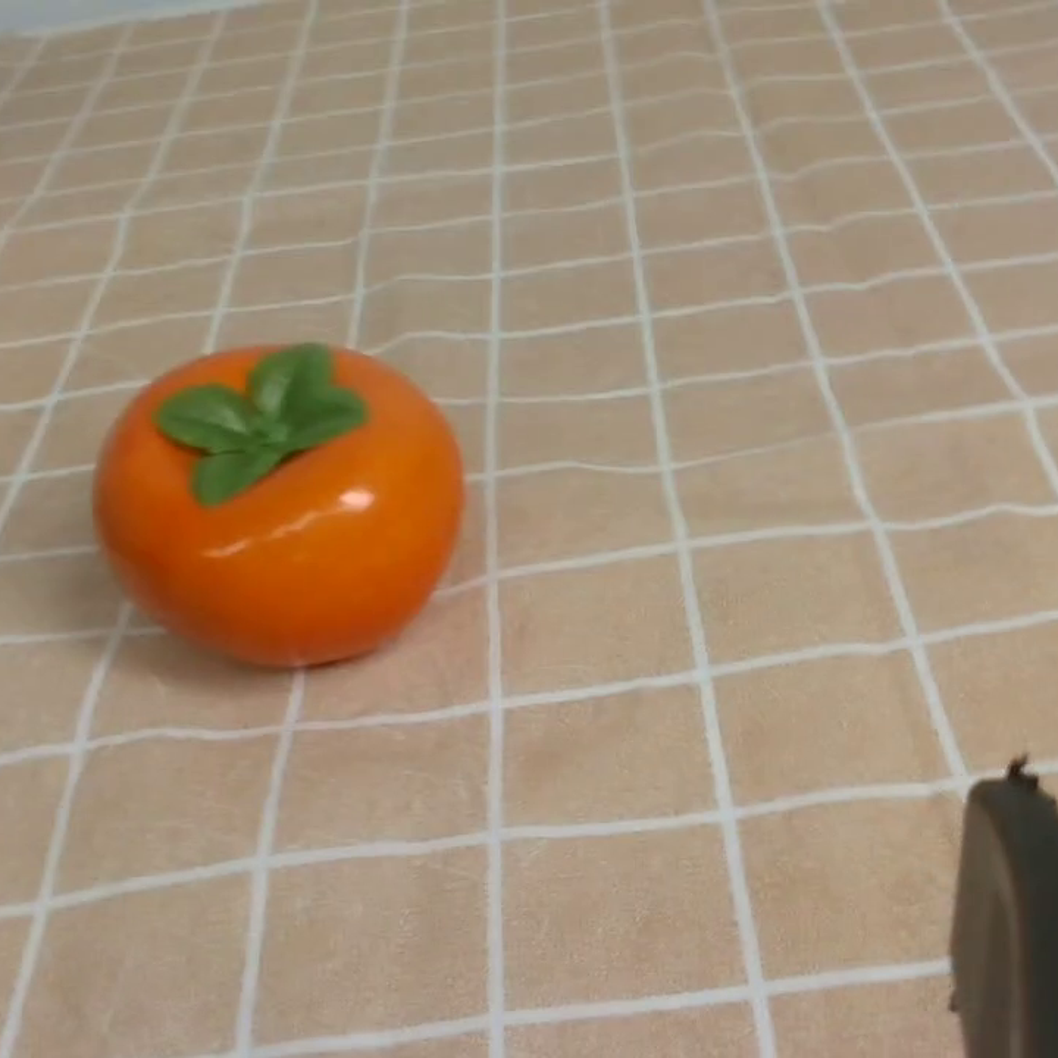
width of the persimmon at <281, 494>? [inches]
3.3 inches.
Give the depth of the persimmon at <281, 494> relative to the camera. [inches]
11.3 inches.
